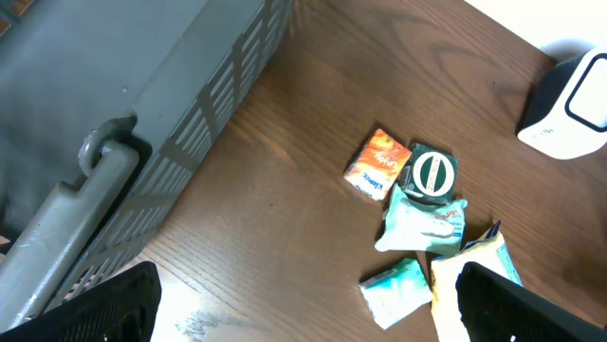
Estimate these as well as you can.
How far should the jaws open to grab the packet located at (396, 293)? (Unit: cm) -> About 7.4 centimetres across.
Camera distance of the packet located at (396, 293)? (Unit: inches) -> Its depth is about 13.8 inches.
